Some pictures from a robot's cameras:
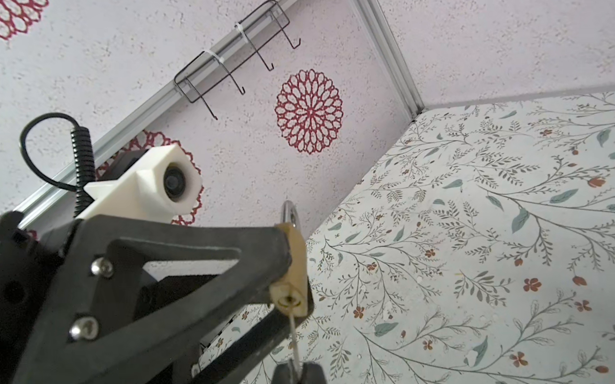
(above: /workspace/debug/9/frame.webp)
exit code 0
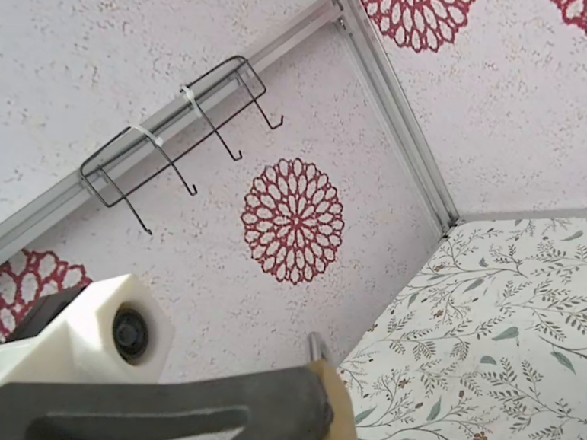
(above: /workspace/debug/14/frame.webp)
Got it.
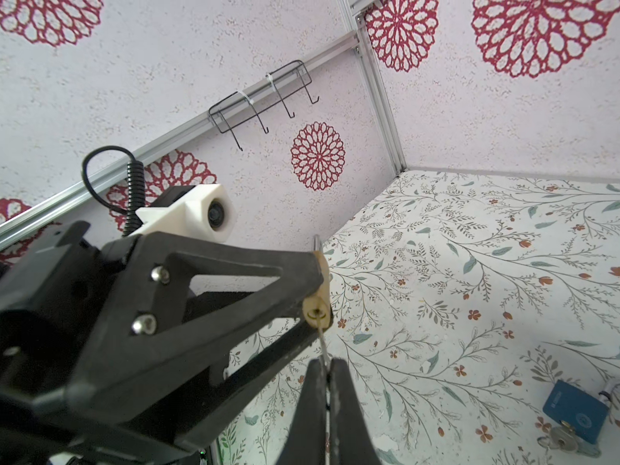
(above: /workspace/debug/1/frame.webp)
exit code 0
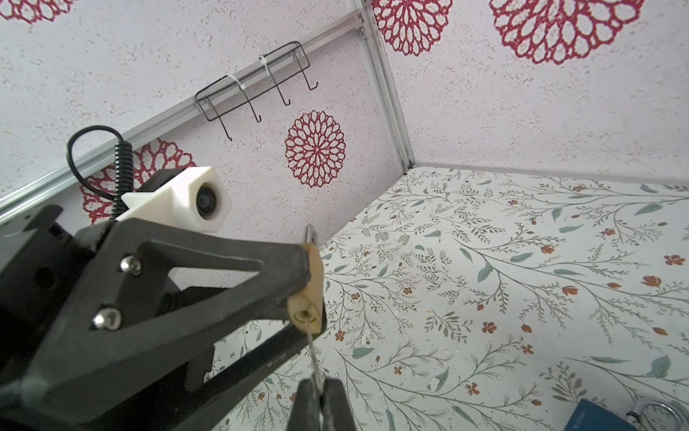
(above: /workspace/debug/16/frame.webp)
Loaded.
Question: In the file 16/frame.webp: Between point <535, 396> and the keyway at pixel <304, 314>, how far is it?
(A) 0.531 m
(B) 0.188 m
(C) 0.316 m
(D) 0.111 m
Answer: C

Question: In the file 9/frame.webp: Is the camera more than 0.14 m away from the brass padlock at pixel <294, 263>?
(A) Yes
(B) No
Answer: B

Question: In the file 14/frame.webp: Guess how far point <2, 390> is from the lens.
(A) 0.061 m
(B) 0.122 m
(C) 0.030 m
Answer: B

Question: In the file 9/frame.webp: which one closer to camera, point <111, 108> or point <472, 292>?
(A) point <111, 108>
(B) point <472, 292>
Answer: B

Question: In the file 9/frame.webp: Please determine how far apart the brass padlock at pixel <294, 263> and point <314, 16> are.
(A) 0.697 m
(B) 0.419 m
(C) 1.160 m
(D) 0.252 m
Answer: A

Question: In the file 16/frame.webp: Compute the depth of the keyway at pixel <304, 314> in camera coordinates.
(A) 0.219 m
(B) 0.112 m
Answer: B

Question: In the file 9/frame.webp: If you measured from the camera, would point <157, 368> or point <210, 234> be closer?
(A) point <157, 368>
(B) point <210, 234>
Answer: A

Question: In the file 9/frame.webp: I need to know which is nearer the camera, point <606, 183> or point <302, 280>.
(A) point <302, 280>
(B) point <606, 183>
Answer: A

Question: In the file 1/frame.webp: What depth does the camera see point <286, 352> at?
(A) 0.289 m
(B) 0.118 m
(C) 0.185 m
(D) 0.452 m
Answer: B

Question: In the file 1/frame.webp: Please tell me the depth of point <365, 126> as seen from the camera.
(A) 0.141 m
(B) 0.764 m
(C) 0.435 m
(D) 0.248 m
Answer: B

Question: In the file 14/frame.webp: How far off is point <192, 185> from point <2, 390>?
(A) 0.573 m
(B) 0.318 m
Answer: A

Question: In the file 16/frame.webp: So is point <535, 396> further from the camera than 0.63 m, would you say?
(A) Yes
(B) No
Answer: B

